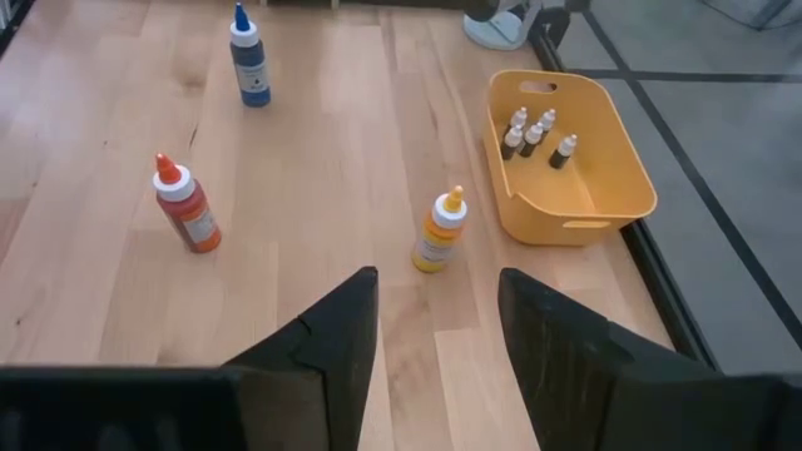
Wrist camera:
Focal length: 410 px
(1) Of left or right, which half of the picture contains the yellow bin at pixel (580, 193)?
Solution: right
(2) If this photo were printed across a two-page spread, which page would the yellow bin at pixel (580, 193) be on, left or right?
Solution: right
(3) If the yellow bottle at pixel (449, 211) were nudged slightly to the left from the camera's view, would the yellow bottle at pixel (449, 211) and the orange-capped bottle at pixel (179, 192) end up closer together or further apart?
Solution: closer together
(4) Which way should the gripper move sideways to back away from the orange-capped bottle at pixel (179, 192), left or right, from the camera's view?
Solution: right
